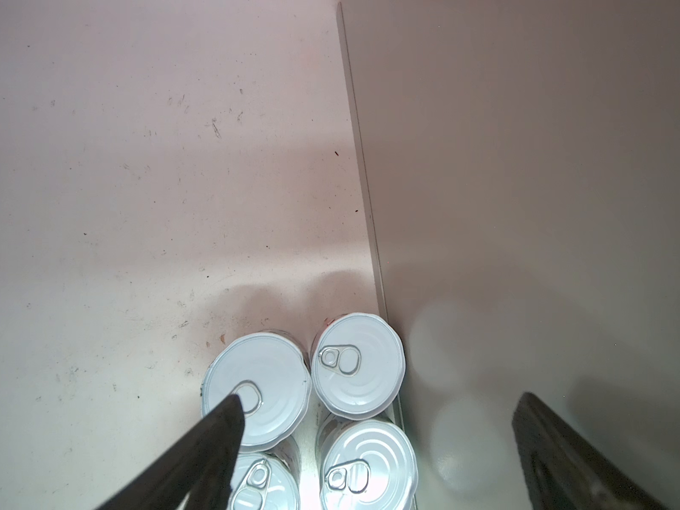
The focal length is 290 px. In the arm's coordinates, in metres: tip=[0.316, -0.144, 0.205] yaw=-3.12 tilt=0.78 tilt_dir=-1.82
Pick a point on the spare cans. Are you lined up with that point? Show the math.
Spare cans: at (358, 364)
Going straight down, the gripper lands at: (331, 371)
Offset right in the picture ~ 0.021 m
Offset up in the picture ~ 0.004 m
Picture right, in the arm's axes = (cos(yaw), sin(yaw)) = (cos(-3.12), sin(-3.12)) = (-1.000, -0.022)
Picture up, in the arm's axes = (-sin(yaw), cos(yaw)) = (0.022, -1.000)
Move = offset right * picture right + offset up * picture up = 0.021 * (-1.000, -0.022) + 0.004 * (0.022, -1.000) = (-0.021, -0.004) m
Target = tip + move = (0.316, -0.144) + (-0.021, -0.004) = (0.295, -0.148) m
Distance to move = sqrt((-0.021)**2 + (-0.004)**2) = 0.021 m
Lined up (within 0.02 m)? 0.021 >= 0.02, so no
